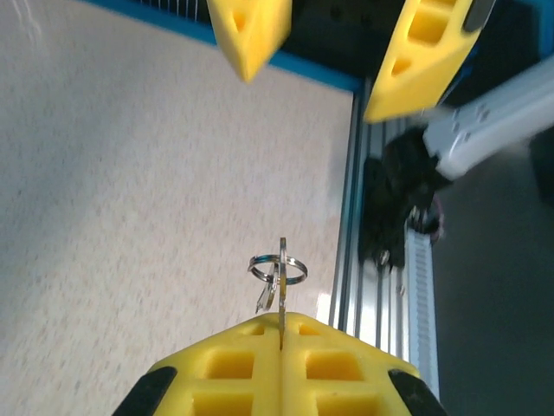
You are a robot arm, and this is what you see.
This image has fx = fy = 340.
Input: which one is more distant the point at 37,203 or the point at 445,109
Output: The point at 445,109.
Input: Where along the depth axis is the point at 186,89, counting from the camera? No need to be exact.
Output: 57 centimetres.
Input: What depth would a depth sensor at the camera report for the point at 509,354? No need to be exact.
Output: 47 centimetres.
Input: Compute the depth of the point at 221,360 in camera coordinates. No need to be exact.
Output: 7 centimetres.
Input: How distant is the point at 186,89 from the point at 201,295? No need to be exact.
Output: 35 centimetres.
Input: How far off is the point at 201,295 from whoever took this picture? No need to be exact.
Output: 41 centimetres.
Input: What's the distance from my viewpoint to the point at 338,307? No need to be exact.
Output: 44 centimetres.
